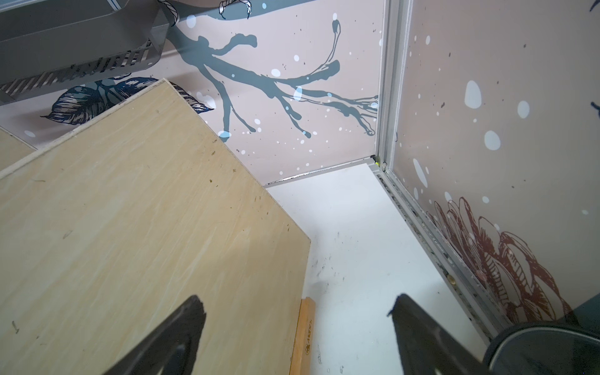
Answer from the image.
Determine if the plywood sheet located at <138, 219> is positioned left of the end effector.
Yes

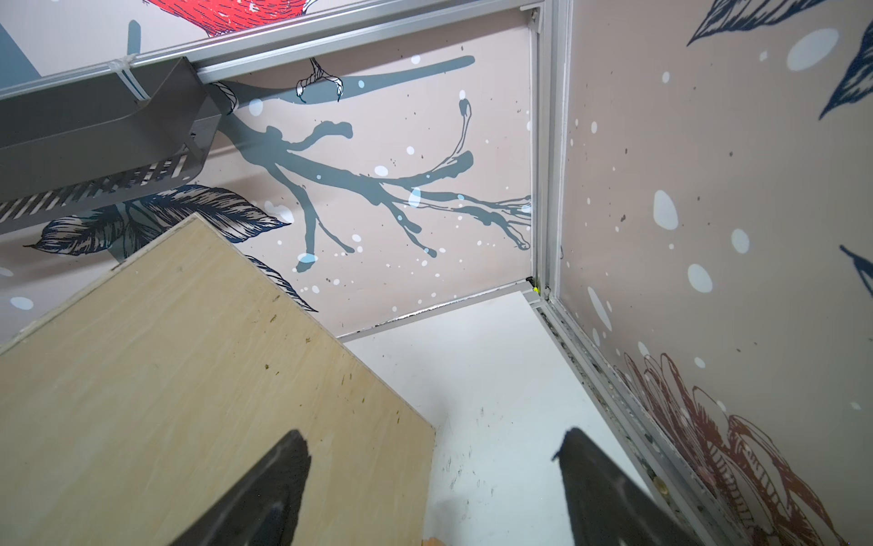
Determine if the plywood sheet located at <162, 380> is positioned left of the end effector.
Yes

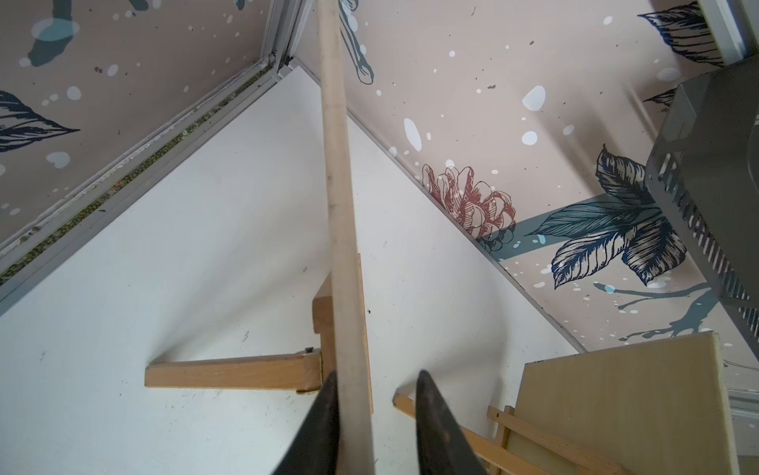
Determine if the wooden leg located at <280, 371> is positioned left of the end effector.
Yes

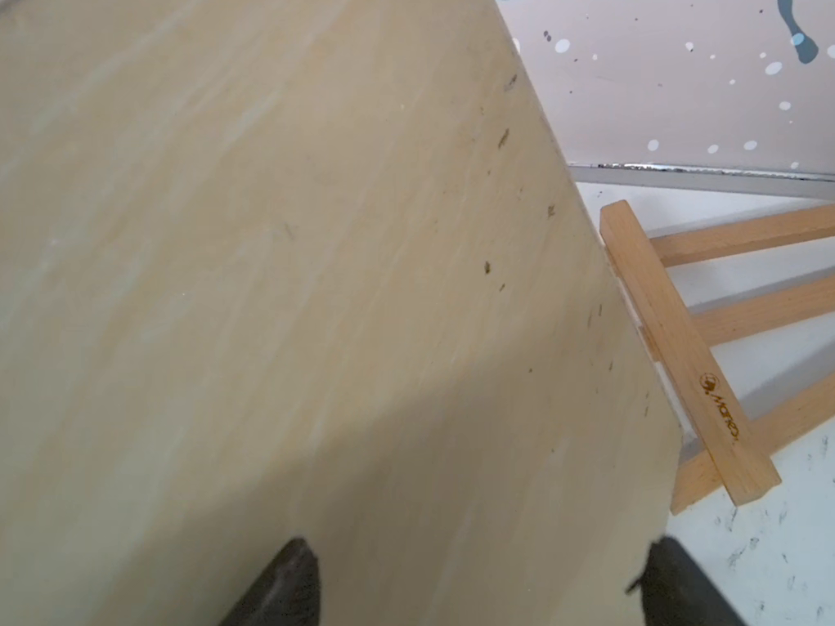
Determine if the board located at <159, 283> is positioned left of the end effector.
Yes

